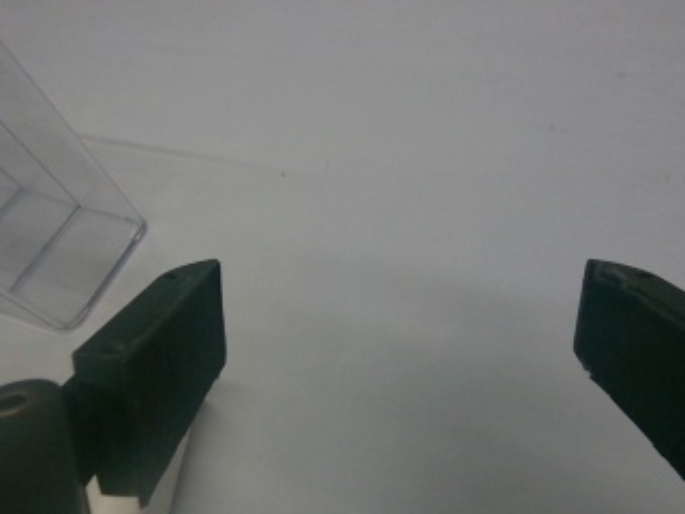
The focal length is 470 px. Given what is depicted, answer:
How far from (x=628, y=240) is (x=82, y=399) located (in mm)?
184

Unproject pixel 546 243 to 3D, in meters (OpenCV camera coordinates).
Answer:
(0.080, -0.006, 0.180)

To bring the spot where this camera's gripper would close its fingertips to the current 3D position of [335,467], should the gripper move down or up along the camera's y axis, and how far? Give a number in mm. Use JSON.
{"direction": "down", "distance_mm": 60}

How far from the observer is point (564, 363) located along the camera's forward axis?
15.3 cm

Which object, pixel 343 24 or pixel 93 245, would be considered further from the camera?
pixel 343 24

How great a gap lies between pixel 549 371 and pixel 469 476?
0.143 ft

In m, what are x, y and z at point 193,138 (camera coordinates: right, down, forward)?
(-0.079, -0.064, 0.251)

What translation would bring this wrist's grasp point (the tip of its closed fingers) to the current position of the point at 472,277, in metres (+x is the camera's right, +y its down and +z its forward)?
(0.037, 0.001, 0.065)

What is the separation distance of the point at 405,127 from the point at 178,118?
12.9cm

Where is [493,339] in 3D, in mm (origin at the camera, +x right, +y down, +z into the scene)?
(53, 29, 162)

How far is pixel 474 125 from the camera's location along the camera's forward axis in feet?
0.730

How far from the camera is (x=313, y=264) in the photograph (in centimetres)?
19.2

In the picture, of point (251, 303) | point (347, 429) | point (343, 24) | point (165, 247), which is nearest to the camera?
point (347, 429)

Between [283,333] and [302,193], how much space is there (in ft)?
0.228

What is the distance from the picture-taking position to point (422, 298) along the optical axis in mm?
175

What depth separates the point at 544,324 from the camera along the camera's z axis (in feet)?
0.531

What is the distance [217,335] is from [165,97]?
22.8cm

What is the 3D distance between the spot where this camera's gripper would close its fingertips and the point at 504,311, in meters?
0.073

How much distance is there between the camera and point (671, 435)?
7.2 cm

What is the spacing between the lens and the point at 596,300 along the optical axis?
0.295 ft

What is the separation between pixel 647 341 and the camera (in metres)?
0.076

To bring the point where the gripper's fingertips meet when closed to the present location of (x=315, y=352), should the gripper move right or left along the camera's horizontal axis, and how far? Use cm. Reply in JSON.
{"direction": "left", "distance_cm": 2.2}

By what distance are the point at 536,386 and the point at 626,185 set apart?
0.098 metres

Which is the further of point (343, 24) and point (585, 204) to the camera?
point (343, 24)

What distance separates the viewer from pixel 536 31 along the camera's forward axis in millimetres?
258

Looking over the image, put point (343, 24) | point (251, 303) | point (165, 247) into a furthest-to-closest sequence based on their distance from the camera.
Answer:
point (343, 24) → point (165, 247) → point (251, 303)

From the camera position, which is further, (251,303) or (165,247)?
(165,247)
